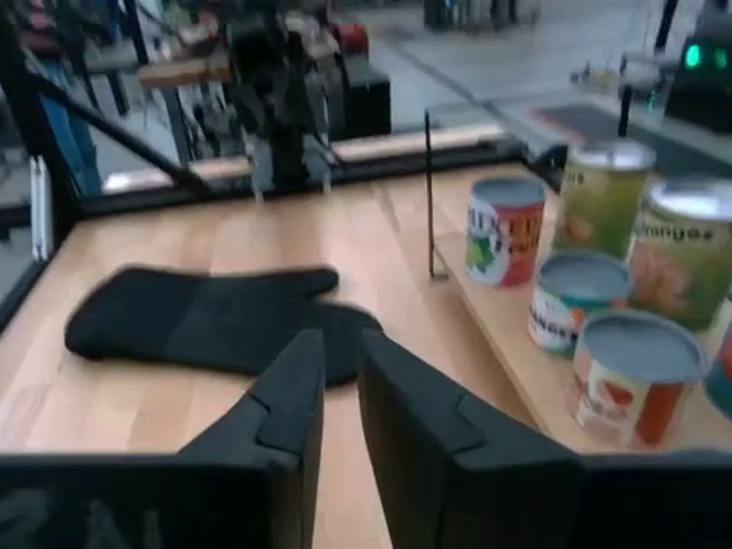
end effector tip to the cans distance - 313 mm.
